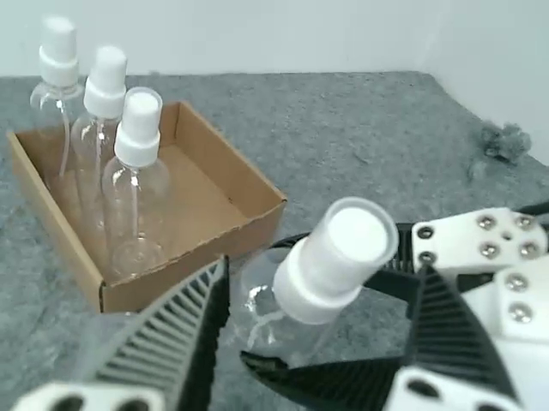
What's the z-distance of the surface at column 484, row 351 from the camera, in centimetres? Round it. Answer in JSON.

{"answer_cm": 8}

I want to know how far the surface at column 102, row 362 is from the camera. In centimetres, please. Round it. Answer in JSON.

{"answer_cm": 8}

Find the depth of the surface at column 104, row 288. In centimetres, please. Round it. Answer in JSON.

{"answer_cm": 27}

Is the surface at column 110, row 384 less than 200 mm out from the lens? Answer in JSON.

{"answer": true}

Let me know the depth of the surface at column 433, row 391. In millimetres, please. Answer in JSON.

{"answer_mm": 65}

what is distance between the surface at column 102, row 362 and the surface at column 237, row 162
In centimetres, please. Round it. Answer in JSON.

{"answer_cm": 33}

